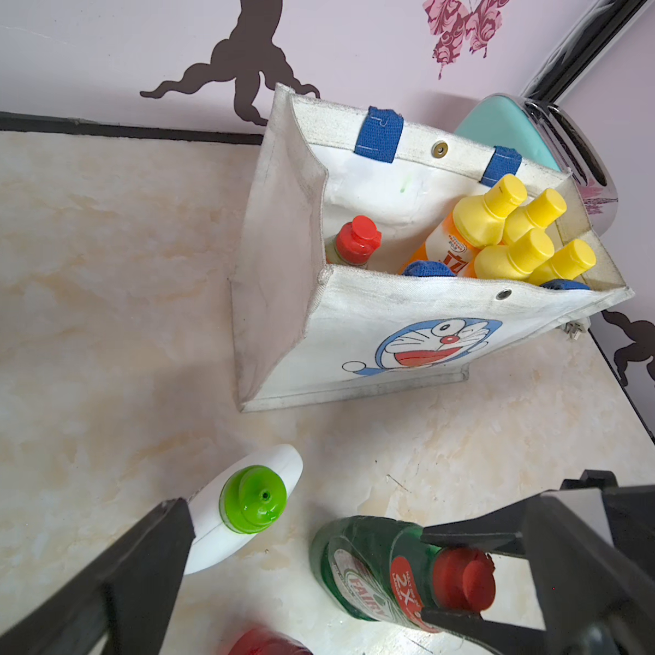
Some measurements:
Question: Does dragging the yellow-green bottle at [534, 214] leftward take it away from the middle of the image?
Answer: no

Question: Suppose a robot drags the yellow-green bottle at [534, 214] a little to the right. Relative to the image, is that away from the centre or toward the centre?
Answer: away from the centre

